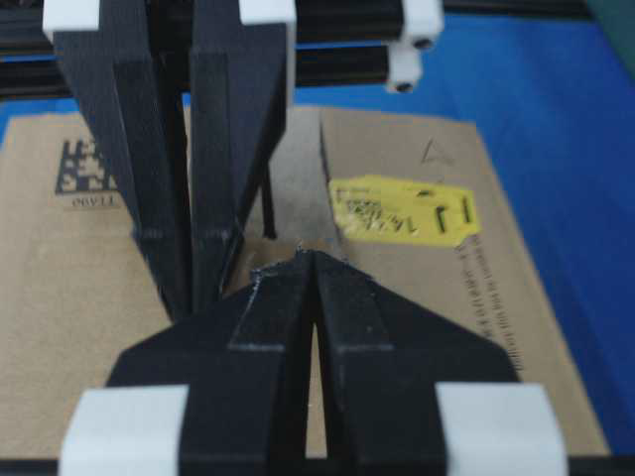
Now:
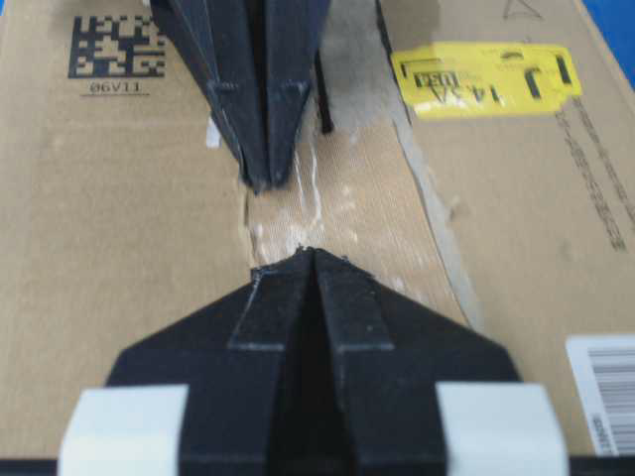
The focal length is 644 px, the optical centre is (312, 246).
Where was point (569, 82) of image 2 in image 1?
[469, 222]
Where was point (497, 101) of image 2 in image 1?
[412, 232]
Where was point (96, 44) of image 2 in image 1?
[80, 163]
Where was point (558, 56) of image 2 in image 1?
[463, 198]
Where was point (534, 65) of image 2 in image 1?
[443, 204]
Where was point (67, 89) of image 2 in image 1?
[54, 204]
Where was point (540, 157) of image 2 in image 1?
[442, 281]
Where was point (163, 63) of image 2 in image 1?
hidden
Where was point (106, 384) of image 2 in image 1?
on the gripper
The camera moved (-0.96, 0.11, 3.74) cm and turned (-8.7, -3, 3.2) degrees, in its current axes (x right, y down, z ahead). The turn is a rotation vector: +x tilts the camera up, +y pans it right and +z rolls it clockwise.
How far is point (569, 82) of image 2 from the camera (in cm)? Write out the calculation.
Match in image 1: (469, 222)
Lens distortion: small
With the camera's turn undone = (469, 222) rotated by (8.7, 3, -3.2) degrees = (504, 112)
Disparity in x = 504 - 569 = -65 px
Pixels from centre = 504 - 312 = 192 px
Depth = (focal length * move right - pixels from centre * move ahead) / disparity = (644 * (-0.96) - 192 * 3.74) / (-65) = (-618.24 - 718.08) / (-65) = -1336.32 / (-65) = 20.6 cm
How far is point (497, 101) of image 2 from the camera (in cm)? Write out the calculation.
Match in image 1: (412, 232)
Lens distortion: small
With the camera's turn undone = (412, 232) rotated by (8.7, 3, -3.2) degrees = (445, 126)
Disparity in x = 445 - 497 = -52 px
Pixels from centre = 445 - 312 = 133 px
Depth = (focal length * move right - pixels from centre * move ahead) / disparity = (644 * (-0.96) - 133 * 3.74) / (-52) = (-618.24 - 497.42) / (-52) = -1115.66 / (-52) = 21.5 cm
